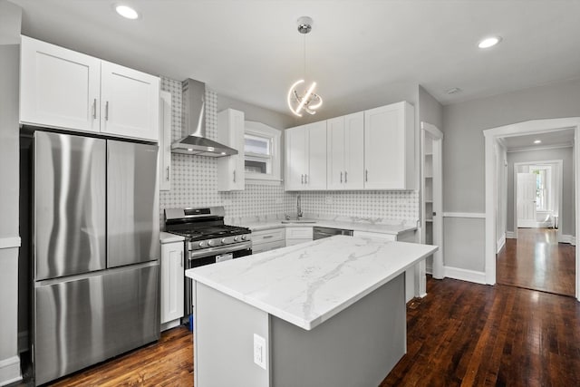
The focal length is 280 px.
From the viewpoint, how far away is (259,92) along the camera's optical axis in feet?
12.4

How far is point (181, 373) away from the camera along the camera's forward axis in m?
2.06

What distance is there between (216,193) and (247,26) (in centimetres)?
211

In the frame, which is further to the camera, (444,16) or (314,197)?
(314,197)

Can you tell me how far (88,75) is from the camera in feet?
7.15

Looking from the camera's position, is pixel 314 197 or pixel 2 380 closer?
pixel 2 380

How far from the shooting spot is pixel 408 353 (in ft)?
7.59

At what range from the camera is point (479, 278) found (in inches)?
158

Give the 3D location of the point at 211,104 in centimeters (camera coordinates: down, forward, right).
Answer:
(-119, 374, -105)

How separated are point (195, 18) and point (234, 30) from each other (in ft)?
1.05

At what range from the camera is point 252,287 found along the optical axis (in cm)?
126

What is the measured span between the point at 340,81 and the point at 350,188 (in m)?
1.41

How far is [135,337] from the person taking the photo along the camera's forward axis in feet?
7.72

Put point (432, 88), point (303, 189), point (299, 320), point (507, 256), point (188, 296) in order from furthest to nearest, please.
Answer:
point (507, 256), point (303, 189), point (432, 88), point (188, 296), point (299, 320)

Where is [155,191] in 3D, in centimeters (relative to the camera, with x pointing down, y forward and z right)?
(-2, 247, -119)

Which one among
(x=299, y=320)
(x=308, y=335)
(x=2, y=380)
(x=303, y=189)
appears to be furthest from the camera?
(x=303, y=189)

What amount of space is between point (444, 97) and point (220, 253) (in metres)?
3.72

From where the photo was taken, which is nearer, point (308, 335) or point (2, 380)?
point (308, 335)

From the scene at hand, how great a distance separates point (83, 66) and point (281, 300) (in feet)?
7.68

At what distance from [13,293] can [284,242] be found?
9.10ft

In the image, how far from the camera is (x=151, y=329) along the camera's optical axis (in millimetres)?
2451

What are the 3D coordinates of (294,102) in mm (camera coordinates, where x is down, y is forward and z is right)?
(-773, 2389, 35)

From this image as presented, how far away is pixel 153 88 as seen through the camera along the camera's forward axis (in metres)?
2.54
